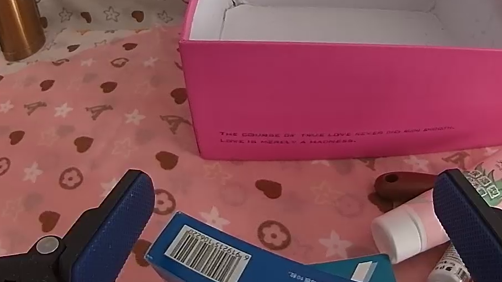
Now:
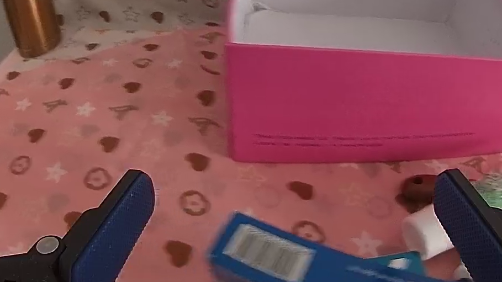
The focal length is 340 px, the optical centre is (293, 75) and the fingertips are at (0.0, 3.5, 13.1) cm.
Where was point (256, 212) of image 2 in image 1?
[220, 210]
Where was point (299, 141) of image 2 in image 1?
[265, 138]
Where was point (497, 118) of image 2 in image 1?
[478, 110]
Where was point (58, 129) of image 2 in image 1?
[37, 131]
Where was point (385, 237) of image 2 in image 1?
[355, 238]
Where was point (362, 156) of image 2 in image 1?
[333, 153]
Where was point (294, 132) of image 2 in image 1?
[260, 129]
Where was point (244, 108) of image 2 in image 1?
[207, 106]
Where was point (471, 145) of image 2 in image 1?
[453, 140]
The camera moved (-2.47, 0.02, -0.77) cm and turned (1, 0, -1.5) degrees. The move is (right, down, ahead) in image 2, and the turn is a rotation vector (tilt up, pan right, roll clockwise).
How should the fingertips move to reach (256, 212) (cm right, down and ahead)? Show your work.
Same point in image 1: (220, 210)
Lens distortion: too large to triangulate
Estimated depth ~ 21.6 cm
Right of the camera ~ -2.5 cm
Down from the camera ~ 9.3 cm
From the fingertips = (right, down, depth) - fingertips = (-2.5, 9.3, 21.6) - (0.0, 3.5, 13.1) = (-2.5, 5.8, 8.5) cm
Would closing now pinch that exact spot? no
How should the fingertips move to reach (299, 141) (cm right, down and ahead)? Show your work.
Same point in image 1: (265, 138)
Lens distortion: small
Corrected for the turn = (265, 138) rotated by (-1, 0, 1.5) degrees = (263, 143)
Parallax in x = 263 - 299 = -36 px
Pixels from centre = 263 - 293 = -30 px
Depth = (focal length * move right - pixels from centre * move ahead) / parallax = (340 * (-2.47) - (-30) * (-0.77)) / (-36) = (-839.8 - 23.1) / (-36) = -862.9 / (-36) = 24.0 cm
Right of the camera = (x - centre x) * depth / focal length = (299 - 293) * 24.0 / 340 = 0.4 cm
Down from the camera = (y - centre y) * depth / focal length = (141 - 75) * 24.0 / 340 = 4.7 cm
From the fingertips = (right, down, depth) - fingertips = (0.4, 4.7, 24.0) - (0.0, 3.5, 13.1) = (0.4, 1.2, 10.9) cm
Would closing now pinch that exact spot? no
